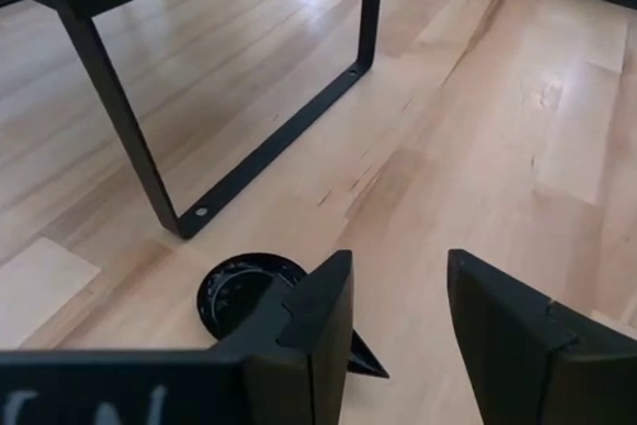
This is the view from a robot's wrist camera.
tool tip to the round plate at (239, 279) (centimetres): 11.8
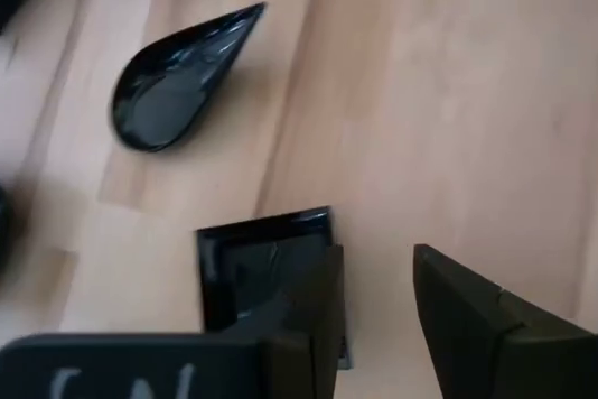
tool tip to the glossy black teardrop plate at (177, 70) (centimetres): 14.3
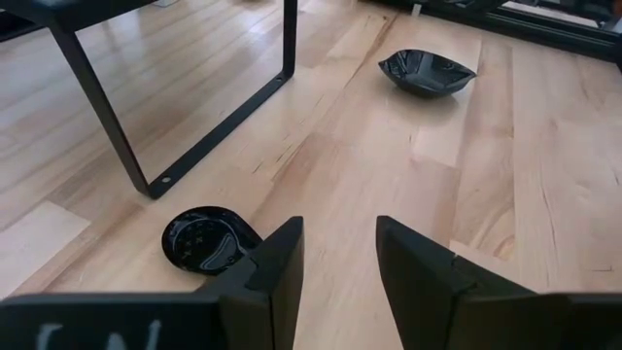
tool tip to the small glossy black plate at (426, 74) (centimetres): 31.0
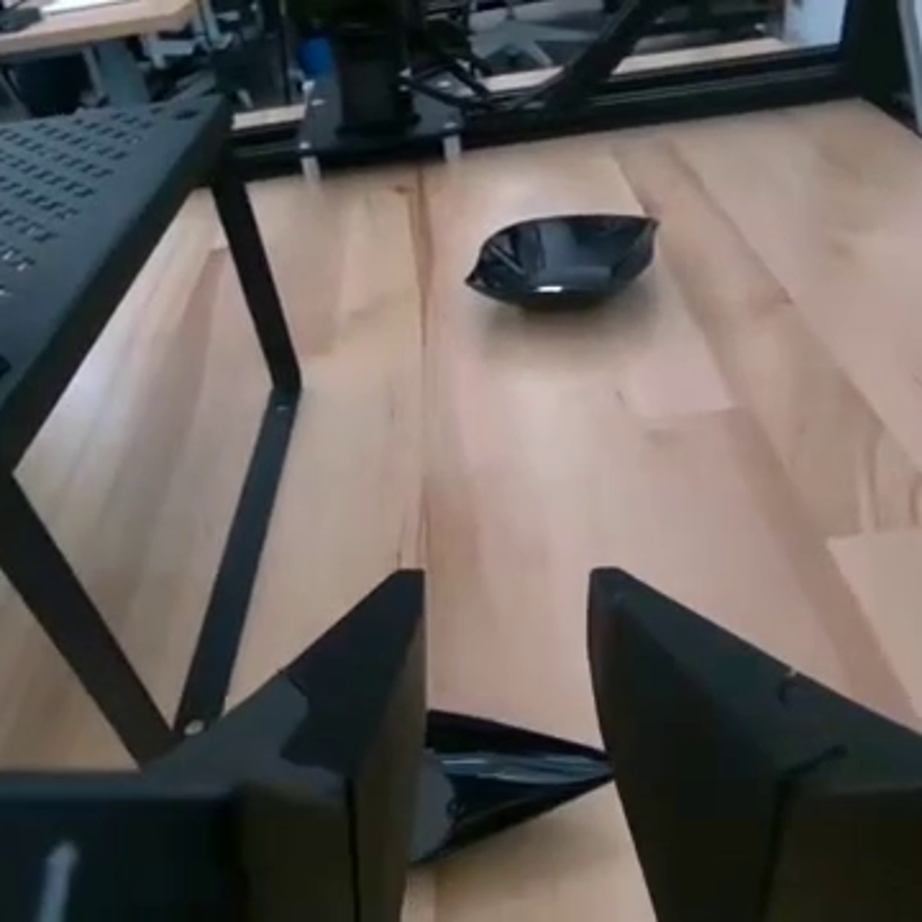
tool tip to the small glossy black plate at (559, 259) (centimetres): 35.6
